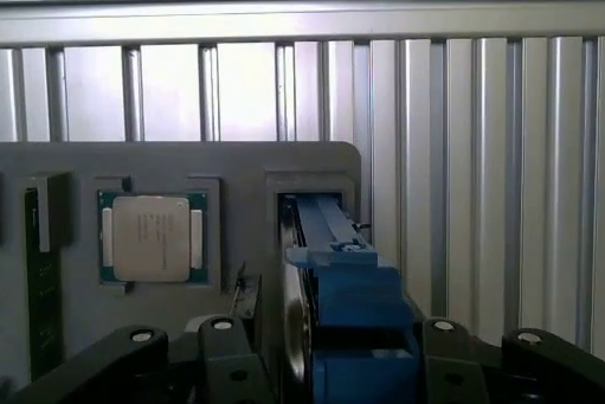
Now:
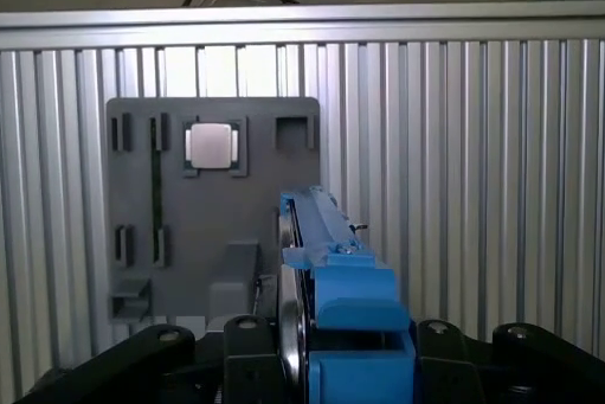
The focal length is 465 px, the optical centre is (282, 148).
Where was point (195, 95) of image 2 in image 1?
[125, 137]
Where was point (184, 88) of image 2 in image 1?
[105, 120]
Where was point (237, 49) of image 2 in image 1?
[202, 49]
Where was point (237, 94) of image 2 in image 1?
[202, 131]
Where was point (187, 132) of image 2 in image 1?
[106, 211]
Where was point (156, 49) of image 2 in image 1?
[50, 50]
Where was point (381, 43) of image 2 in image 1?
[473, 37]
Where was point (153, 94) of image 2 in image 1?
[45, 136]
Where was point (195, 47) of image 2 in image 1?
[123, 47]
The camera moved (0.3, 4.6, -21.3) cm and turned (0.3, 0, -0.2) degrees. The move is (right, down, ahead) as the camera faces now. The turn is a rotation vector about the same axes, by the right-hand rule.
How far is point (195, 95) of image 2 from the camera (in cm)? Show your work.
Match in image 1: (125, 137)
Lens distortion: small
With the camera's turn undone = (125, 137) rotated by (-0.3, 0, 0.2) degrees = (125, 139)
Shift in x = 125 - 195 = -70 px
Pixels from centre = 125 - 282 = -157 px
Depth = (focal length * move right - pixels from centre * move ahead) / shift = (465 * 0.3 - (-157) * (-21.3)) / (-70) = (139.5 - 3344.1) / (-70) = -3204.6 / (-70) = 45.8 cm
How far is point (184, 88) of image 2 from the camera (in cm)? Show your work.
Match in image 1: (105, 120)
Lens distortion: small
With the camera's turn undone = (105, 120) rotated by (-0.3, 0, 0.2) degrees = (105, 122)
Shift in x = 105 - 184 = -79 px
Pixels from centre = 105 - 282 = -177 px
Depth = (focal length * move right - pixels from centre * move ahead) / shift = (465 * 0.3 - (-177) * (-21.3)) / (-79) = (139.5 - 3770.1) / (-79) = -3630.6 / (-79) = 46.0 cm
